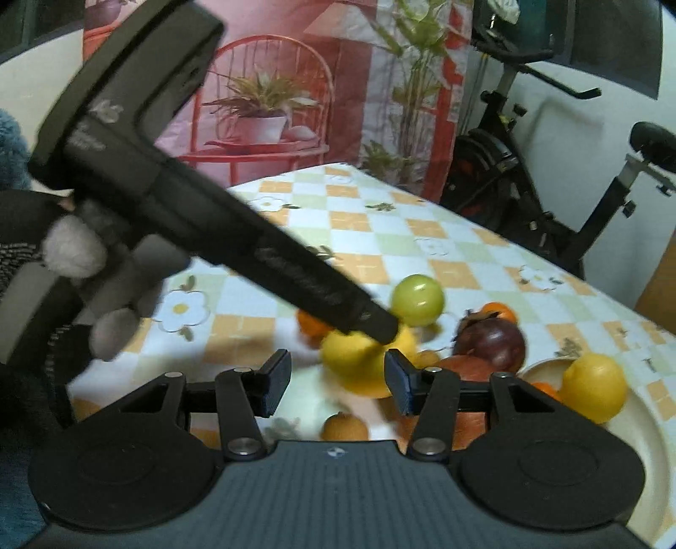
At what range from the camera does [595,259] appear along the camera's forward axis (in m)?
0.920

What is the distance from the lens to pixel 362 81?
84.3 centimetres

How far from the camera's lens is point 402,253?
37.2 cm

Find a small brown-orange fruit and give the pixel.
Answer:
[344,427]

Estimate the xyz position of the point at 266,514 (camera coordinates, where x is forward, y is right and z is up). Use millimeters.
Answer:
(38, -11, -37)

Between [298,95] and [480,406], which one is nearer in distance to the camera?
[480,406]

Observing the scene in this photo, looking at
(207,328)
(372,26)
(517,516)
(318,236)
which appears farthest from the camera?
(372,26)

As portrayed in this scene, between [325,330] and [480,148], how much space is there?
3.676ft

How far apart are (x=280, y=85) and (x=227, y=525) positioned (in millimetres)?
952

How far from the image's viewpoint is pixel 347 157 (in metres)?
0.990

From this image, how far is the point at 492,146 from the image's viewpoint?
3.296ft

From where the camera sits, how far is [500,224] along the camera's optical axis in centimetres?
109.5

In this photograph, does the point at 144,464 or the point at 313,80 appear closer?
the point at 144,464

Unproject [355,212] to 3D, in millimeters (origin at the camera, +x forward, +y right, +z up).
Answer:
(449, 28, 95)

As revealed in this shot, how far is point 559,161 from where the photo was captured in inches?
39.35

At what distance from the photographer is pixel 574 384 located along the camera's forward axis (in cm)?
17.9

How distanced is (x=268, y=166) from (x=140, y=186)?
2.955 feet

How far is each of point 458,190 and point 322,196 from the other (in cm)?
93.7
